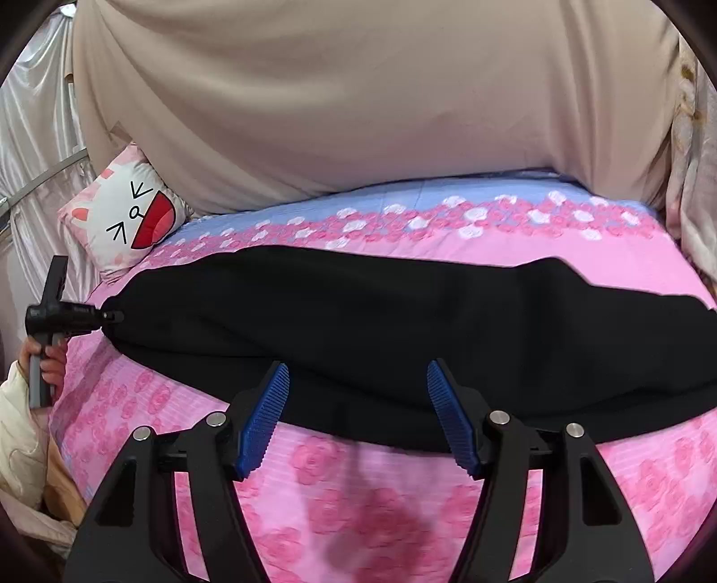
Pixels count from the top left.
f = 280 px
Query: Is pixel (x=174, y=392) nearer than 0.1 m to the camera or not? Return a boolean.
Result: false
Query: please estimate depth for pixel (x=151, y=370)
(Unit: meters)
Result: I'd estimate 0.261 m.
Query: Verify: pixel (x=173, y=324) has smaller depth from the camera than pixel (x=392, y=175). Return a boolean.
Result: true
Query: What is the distance between the camera and pixel (x=213, y=438)? (Unit: meters)
Result: Somewhere near 0.065 m.
